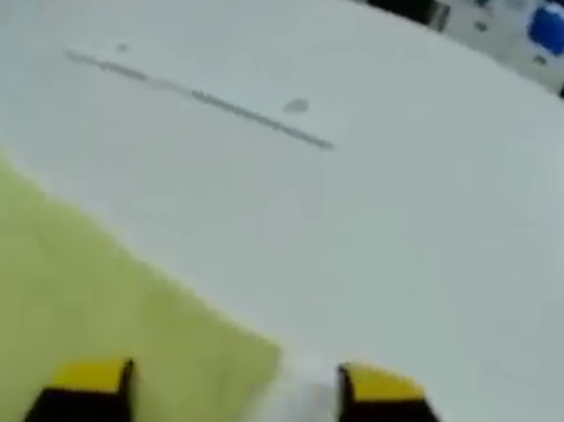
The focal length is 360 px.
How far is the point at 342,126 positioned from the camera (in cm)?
24.2

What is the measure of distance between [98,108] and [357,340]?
22.4cm

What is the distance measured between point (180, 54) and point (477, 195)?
27.3 cm

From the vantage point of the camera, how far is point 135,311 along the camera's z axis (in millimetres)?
131

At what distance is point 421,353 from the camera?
13.5 cm

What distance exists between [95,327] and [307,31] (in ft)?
1.252

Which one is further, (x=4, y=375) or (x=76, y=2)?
(x=76, y=2)

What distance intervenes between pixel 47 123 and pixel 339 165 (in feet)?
0.659

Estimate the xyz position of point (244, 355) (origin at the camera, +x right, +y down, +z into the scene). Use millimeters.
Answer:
(-13, 56, 128)

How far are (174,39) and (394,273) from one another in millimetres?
305

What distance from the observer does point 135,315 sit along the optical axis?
130 millimetres

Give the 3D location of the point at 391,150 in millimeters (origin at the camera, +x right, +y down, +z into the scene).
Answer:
(75, -40, 231)

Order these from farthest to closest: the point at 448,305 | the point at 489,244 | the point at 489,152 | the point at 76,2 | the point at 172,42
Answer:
1. the point at 76,2
2. the point at 172,42
3. the point at 489,152
4. the point at 489,244
5. the point at 448,305

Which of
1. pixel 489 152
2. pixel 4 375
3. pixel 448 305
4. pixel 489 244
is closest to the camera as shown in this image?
pixel 4 375

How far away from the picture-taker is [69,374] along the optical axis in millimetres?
83

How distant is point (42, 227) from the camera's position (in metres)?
0.147

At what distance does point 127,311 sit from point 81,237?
4.7 centimetres

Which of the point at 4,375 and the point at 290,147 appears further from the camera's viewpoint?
the point at 290,147

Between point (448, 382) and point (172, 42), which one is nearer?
point (448, 382)

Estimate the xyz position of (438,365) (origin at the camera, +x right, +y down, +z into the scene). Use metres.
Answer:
(0.069, 0.066, 0.132)

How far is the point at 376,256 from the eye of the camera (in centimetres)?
16.9

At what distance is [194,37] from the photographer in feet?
1.074

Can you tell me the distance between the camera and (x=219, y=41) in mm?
326
